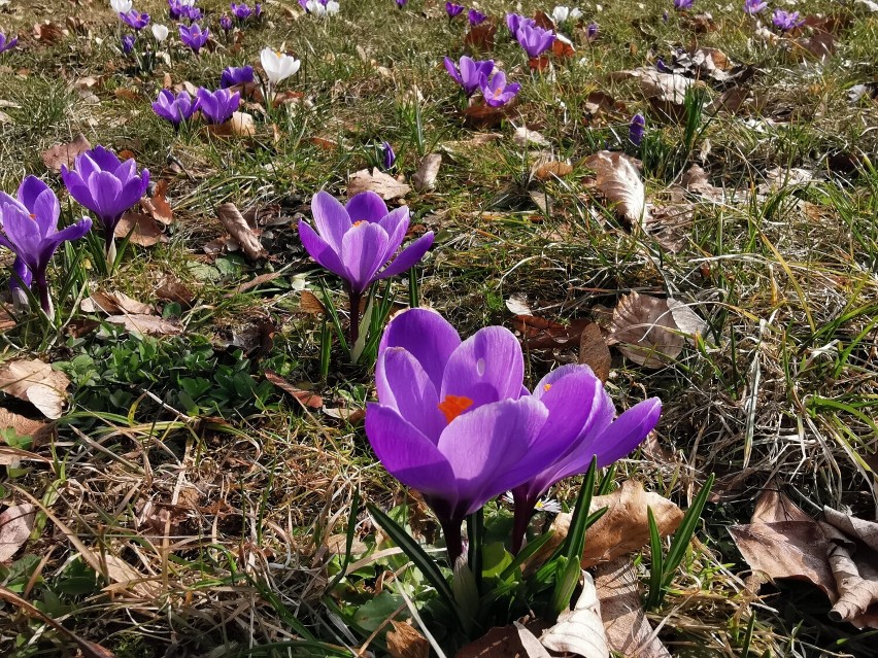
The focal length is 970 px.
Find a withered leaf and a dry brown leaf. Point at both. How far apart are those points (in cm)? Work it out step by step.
Withered leaf: at (376, 184), depth ≈ 62.2 cm
Dry brown leaf: at (146, 324), depth ≈ 50.4 cm
Gap in the image plane ≈ 14.4 cm
Depth gap = 62.2 − 50.4 = 11.8 cm
Straight-line distance = √(gap in the image plane² + depth gap²) = √(14.4² + 11.8²) = 18.6 cm
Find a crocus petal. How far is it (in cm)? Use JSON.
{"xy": [491, 448], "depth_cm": 29.9}
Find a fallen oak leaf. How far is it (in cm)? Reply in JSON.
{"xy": [241, 231], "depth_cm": 58.3}
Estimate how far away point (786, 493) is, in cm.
42.4
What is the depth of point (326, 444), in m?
0.445
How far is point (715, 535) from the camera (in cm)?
41.0
